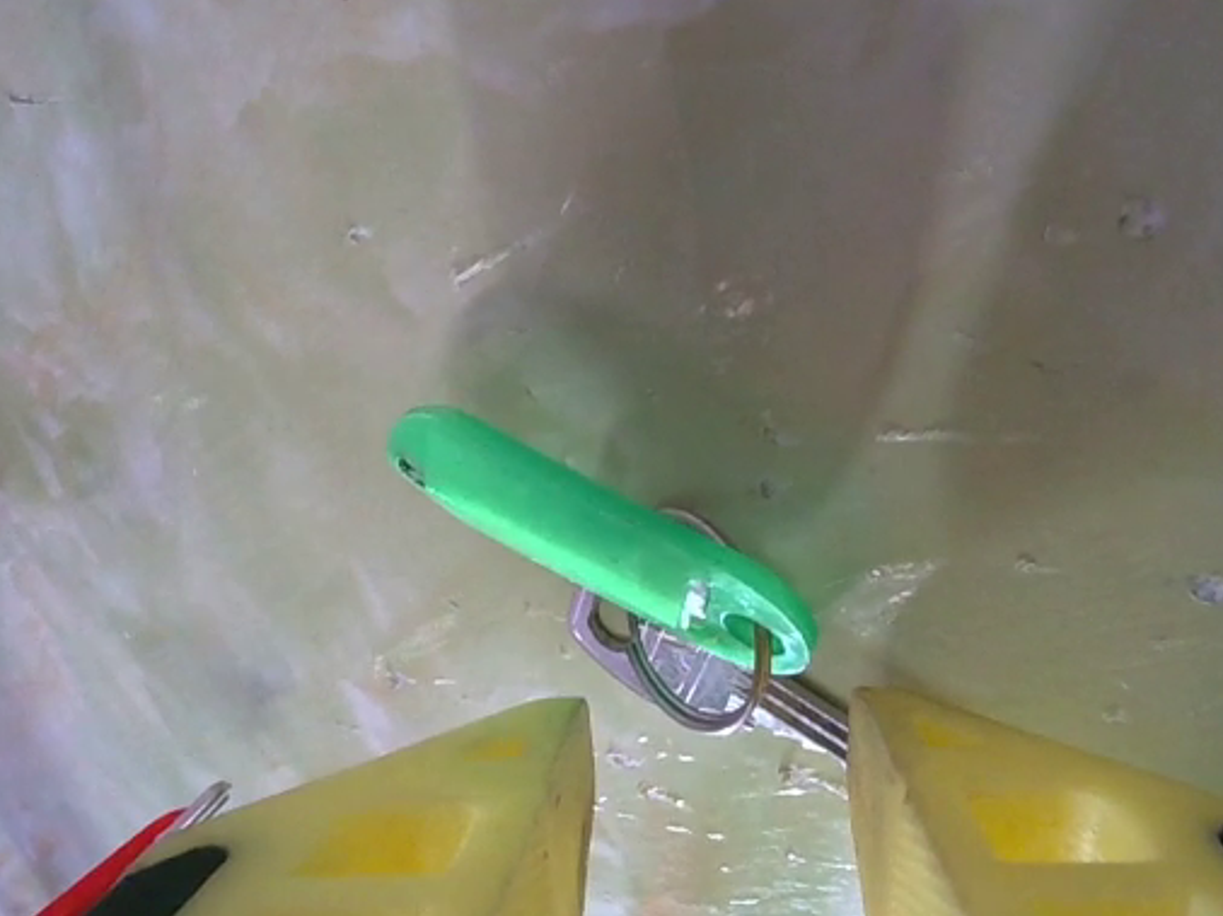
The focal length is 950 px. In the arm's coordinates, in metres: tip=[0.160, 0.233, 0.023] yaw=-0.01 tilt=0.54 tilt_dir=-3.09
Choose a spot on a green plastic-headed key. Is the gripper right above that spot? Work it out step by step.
Green plastic-headed key: at (600, 540)
Going straight down, the gripper lands at: (758, 687)
Gap right in the image ≈ -0.013 m
Gap up in the image ≈ 0.020 m
Image right, in the arm's axes = (cos(yaw), sin(yaw)) = (cos(-0.01), sin(-0.01)) = (1.000, -0.010)
Image up, in the arm's axes = (-sin(yaw), cos(yaw)) = (0.010, 1.000)
Move = gap right * image right + gap up * image up = -0.013 * (1.000, -0.010) + 0.020 * (0.010, 1.000) = (-0.013, 0.020) m
Target = tip + move = (0.160, 0.233) + (-0.013, 0.020) = (0.147, 0.253) m
Length of the move = sqrt((-0.013)^2 + 0.020^2) = 0.024 m
Lined up (within 0.02 m)? 0.024 >= 0.02, so no
